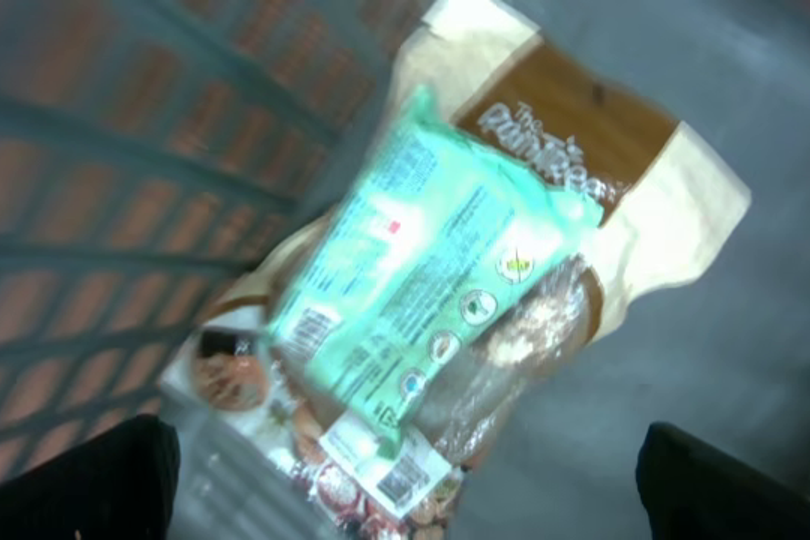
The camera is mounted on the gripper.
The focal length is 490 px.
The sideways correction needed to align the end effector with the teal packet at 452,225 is two centimetres right.
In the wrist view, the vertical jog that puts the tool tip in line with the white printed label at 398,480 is ten centimetres down.
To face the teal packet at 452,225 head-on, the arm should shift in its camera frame up.
